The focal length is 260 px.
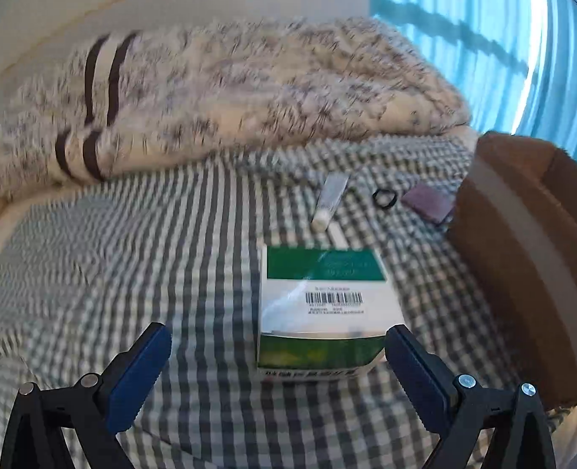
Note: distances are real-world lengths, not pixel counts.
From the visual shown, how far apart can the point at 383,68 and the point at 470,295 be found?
1.678 feet

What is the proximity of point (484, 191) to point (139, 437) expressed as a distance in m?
0.39

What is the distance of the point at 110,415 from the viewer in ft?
0.16

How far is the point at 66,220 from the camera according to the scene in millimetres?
356

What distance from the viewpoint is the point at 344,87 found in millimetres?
468

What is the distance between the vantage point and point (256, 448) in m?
0.15

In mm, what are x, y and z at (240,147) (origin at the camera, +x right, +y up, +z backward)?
(-84, 156, -439)

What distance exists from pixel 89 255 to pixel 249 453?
0.33 meters

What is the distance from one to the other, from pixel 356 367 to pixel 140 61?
0.84 m

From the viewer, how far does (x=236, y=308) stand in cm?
24.0

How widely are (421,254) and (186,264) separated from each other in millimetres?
275

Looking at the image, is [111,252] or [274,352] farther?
[111,252]

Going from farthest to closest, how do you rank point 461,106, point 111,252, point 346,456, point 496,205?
point 461,106 → point 111,252 → point 496,205 → point 346,456

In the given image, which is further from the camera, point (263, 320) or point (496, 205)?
point (496, 205)

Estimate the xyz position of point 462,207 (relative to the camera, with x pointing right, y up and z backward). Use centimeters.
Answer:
(19.4, 3.3, -24.1)

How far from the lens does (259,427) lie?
0.16 metres

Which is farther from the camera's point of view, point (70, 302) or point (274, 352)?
point (70, 302)

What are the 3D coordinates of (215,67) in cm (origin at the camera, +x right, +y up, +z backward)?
(-18.3, 43.9, -56.0)

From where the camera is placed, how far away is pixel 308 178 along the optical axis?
1.191ft

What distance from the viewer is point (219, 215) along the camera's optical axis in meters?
0.35

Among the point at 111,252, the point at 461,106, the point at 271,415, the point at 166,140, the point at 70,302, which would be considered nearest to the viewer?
the point at 271,415

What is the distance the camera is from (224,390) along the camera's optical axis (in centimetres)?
18.3

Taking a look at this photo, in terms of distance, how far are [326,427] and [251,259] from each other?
7.40 inches
